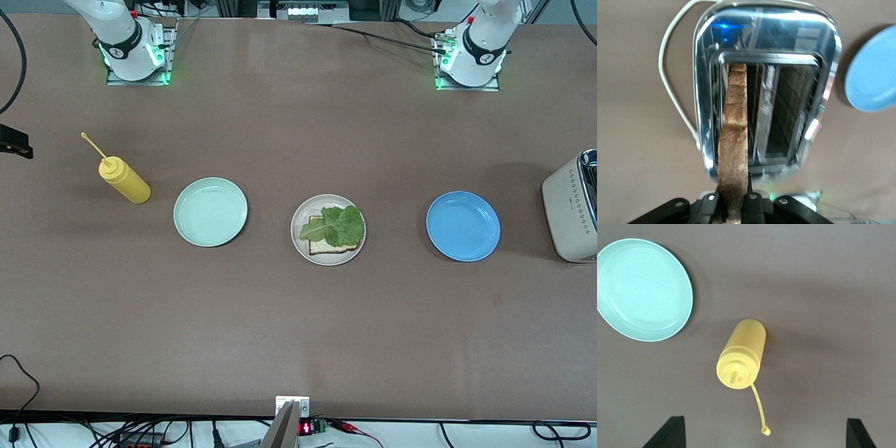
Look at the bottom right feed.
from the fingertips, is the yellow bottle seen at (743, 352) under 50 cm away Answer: Yes.
